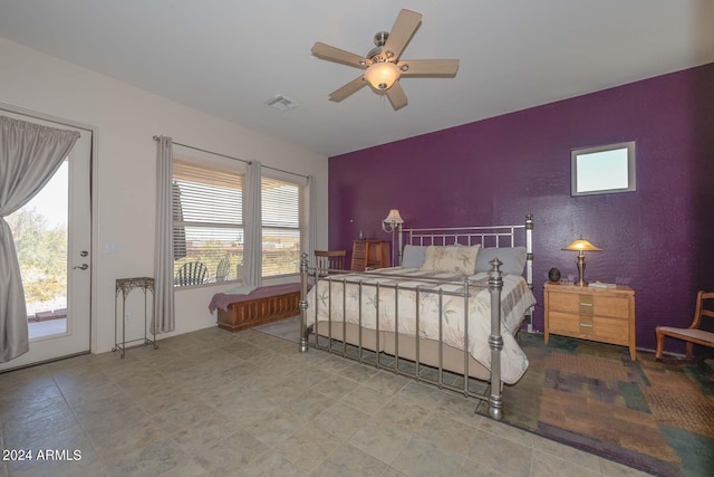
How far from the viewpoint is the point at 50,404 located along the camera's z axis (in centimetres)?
200

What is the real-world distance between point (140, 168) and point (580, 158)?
16.9 feet

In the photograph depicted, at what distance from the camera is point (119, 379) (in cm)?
237

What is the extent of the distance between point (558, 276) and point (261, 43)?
390 centimetres

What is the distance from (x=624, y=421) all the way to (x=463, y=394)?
3.11 ft

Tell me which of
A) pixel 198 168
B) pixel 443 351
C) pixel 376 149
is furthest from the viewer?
pixel 376 149

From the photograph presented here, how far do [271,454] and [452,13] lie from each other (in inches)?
125

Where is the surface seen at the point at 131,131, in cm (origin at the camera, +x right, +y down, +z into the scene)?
(-256, -122, 319)

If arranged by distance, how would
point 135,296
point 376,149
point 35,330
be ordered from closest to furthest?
1. point 35,330
2. point 135,296
3. point 376,149

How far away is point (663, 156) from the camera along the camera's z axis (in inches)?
114

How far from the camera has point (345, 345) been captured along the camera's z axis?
272 centimetres

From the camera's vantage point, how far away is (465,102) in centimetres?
350

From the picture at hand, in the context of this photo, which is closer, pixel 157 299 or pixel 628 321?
pixel 628 321

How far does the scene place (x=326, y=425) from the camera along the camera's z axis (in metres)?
1.78

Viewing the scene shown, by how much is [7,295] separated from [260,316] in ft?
7.60

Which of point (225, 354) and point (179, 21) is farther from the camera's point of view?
point (225, 354)

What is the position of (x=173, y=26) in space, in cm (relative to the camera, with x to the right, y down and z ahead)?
(-149, -172, 229)

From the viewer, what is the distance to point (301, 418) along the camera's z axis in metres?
1.85

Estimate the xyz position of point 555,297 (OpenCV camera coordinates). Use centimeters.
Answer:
(217, 65, 308)

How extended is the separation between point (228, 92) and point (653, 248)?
4968 millimetres

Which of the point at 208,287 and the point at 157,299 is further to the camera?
the point at 208,287

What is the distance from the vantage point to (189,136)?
3670 mm

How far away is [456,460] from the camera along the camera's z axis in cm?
149
